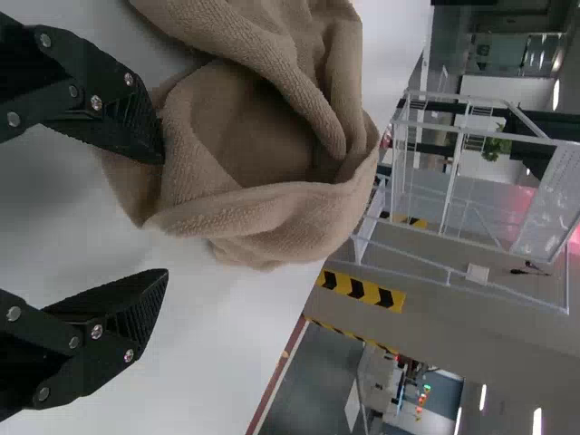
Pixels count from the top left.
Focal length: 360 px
Q: i need the depth for point (503, 314)
Give it in meters. Tell me briefly.
A: Somewhere near 1.99 m.
Q: Camera-to-point (234, 51) range? Give it in meters. Tell me briefly.
A: 0.21 m or so.
Q: Which one is more distant from the lens: point (500, 356) or point (293, 342)? Answer in a sentence.
A: Point (293, 342) lies farther out.
Q: distance camera point (540, 132)
Give it in meters. Tell me briefly.
A: Roughly 1.34 m from the viewpoint.
Q: How far back from the lens is point (389, 314)? Give it in meters. Tell me briefly.
A: Roughly 2.28 m from the viewpoint.
